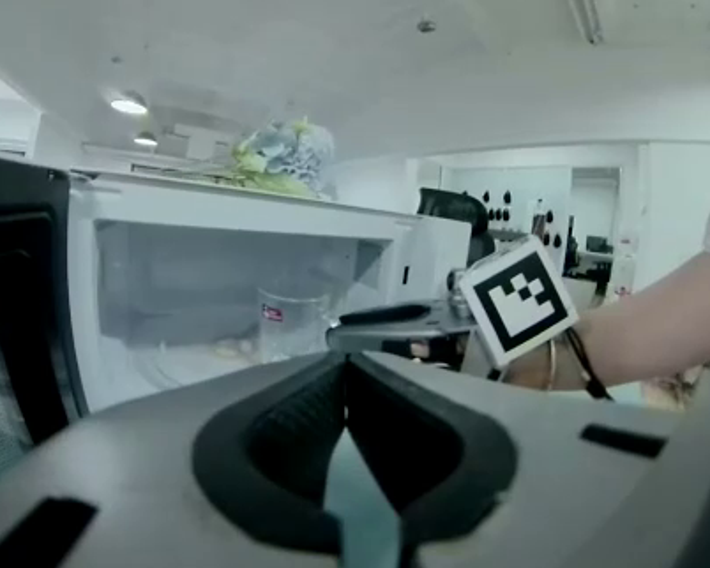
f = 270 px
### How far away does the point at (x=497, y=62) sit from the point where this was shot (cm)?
261.6 centimetres.

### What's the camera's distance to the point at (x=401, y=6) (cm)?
195.6 centimetres.

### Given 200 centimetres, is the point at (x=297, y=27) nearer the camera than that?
No.

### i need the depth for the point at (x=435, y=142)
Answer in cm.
365.6 centimetres.

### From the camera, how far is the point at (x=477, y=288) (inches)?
6.6 inches.

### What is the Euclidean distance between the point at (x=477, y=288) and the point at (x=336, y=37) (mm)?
4109 millimetres.

